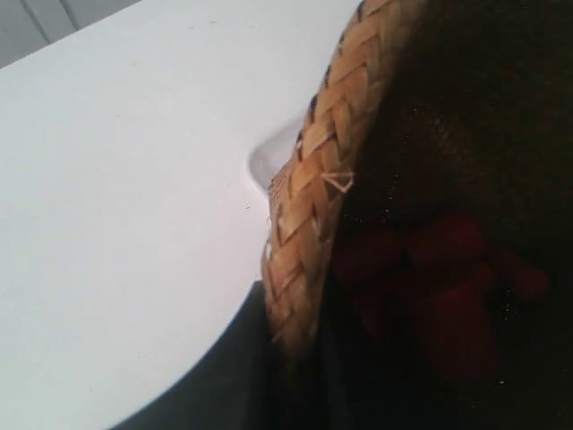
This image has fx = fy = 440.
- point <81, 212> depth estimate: 0.403 m
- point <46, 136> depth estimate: 0.440 m
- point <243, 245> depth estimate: 0.377 m
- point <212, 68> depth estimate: 0.475 m
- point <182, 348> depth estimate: 0.342 m
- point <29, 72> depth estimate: 0.473 m
